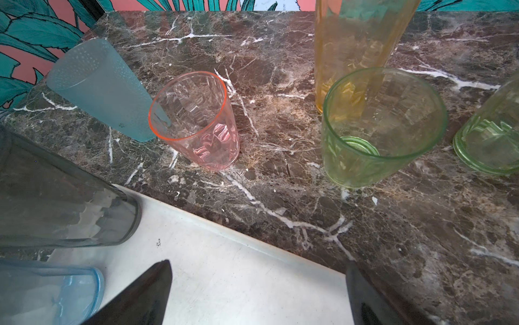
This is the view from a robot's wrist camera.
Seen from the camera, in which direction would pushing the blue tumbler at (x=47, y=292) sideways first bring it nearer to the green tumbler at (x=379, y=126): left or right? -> right
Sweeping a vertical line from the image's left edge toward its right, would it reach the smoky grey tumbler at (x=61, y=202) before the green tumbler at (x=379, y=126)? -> yes
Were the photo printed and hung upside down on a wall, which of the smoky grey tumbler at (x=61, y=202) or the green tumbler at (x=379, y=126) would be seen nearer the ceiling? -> the smoky grey tumbler
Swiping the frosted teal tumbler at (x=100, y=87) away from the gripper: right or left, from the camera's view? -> left
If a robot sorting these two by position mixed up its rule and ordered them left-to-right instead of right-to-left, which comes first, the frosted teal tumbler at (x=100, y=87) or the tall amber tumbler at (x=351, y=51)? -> the frosted teal tumbler
